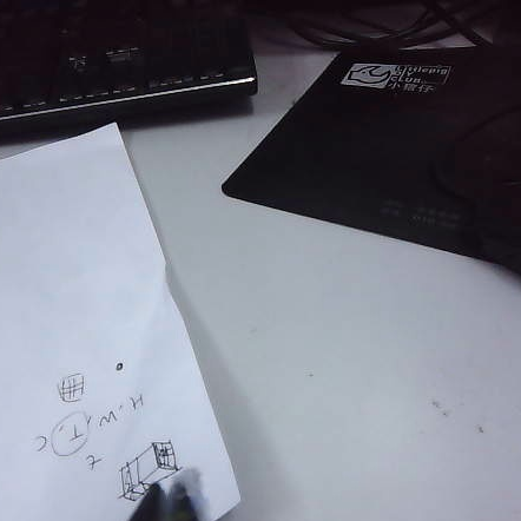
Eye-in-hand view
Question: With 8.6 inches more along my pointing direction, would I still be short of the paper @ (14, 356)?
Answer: no

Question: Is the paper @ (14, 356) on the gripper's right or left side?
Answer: left

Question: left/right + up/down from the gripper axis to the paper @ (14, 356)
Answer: 3.5 inches left / 3.1 inches down

